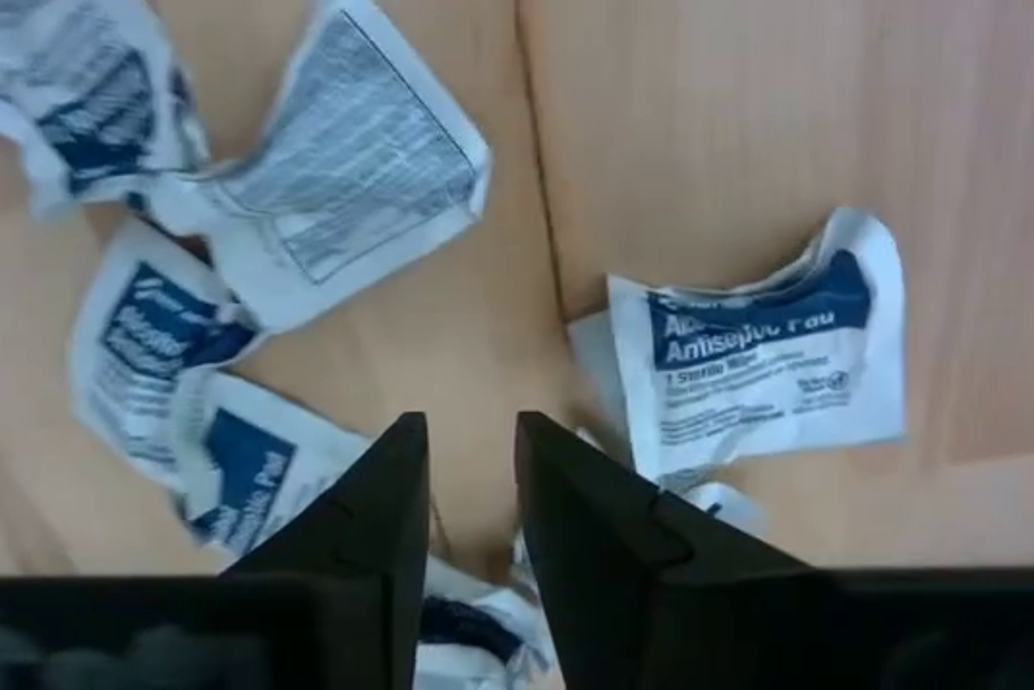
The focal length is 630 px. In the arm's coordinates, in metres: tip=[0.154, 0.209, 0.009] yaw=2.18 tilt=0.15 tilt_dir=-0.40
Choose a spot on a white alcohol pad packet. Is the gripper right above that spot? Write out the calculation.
White alcohol pad packet: pixel (53, 68)
Going straight down, the gripper lands at: (492, 392)
Offset right in the picture: about -0.073 m
Offset up in the picture: about 0.060 m
Picture right, in the arm's axes = (cos(yaw), sin(yaw)) = (cos(2.18), sin(2.18)) = (-0.572, 0.820)
Picture up, in the arm's axes = (-sin(yaw), cos(yaw)) = (-0.820, -0.572)
Move = offset right * picture right + offset up * picture up = -0.073 * (-0.572, 0.820) + 0.060 * (-0.820, -0.572) = (-0.007, -0.094) m
New position = tip + move = (0.154, 0.209) + (-0.007, -0.094) = (0.147, 0.115) m
Length of the move = sqrt((-0.007)^2 + (-0.094)^2) = 0.094 m
Lined up (within 0.02 m)? 0.094 >= 0.02, so no
